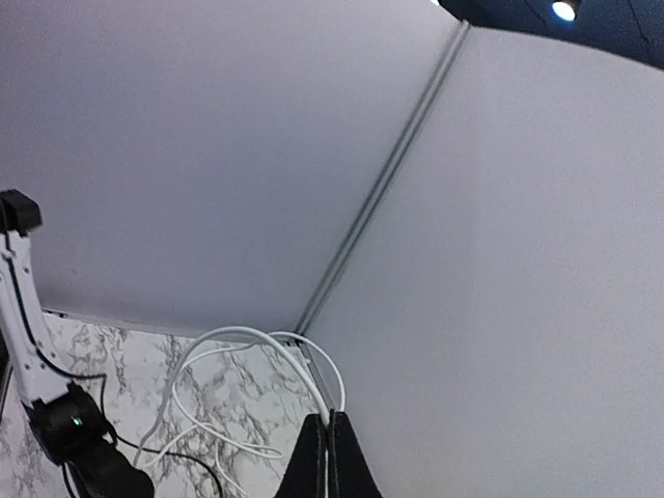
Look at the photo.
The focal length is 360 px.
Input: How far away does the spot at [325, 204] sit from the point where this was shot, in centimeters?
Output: 84.2cm
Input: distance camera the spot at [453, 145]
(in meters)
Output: 0.702m
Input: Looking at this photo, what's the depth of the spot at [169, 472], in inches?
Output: 19.4in
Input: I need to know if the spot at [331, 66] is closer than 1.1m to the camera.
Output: Yes
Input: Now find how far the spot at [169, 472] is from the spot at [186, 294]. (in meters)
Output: 0.428m
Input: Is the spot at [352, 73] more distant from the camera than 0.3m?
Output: Yes
